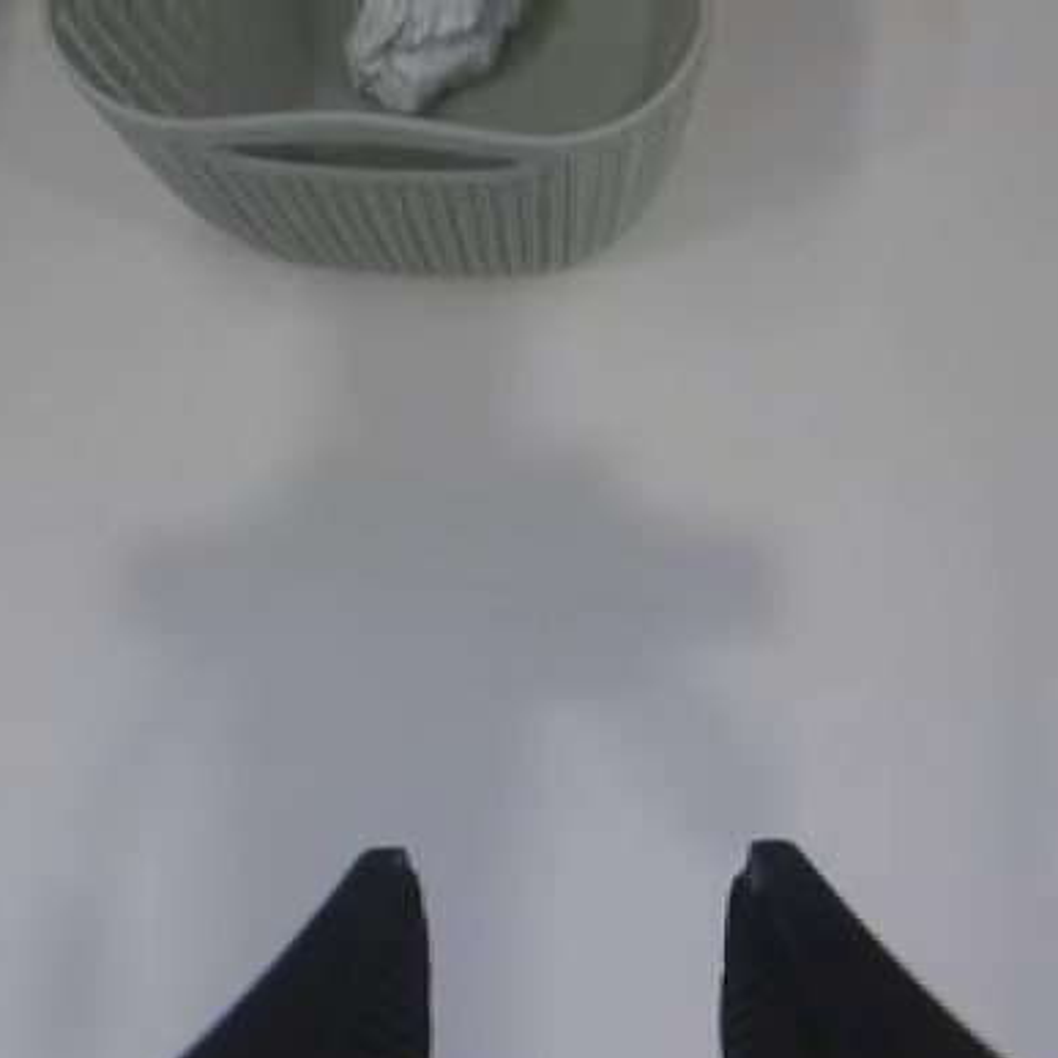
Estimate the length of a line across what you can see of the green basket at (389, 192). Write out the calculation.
Physical size ≈ 12.7 cm
Edge pixels: (121, 139), (682, 139)
Size in the image = 682 - 121 = 561 px
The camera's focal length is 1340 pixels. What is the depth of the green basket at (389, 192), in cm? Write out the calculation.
Distance = focal length · physical size / size in the image = 1340 · 12.7 / 561 = 30.3 cm
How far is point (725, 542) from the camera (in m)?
0.361
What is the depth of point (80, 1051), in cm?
33.9
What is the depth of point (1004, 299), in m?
0.372
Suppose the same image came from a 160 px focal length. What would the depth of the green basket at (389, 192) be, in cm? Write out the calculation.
Distance = focal length · physical size / size in the image = 160 · 12.7 / 561 = 3.6 cm
